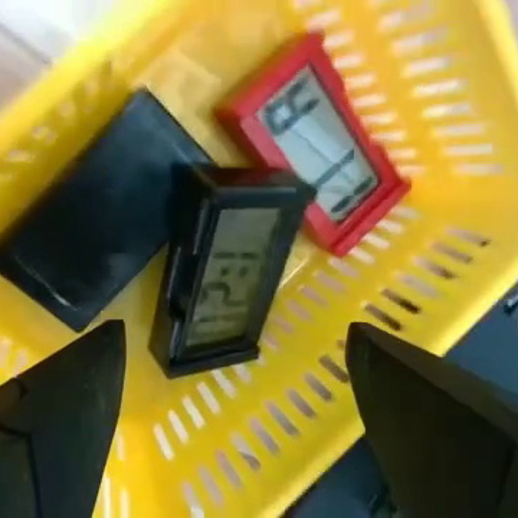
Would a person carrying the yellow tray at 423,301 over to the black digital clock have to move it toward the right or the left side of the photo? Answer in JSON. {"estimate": "left"}
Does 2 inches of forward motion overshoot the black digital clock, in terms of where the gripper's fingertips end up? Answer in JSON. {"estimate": true}
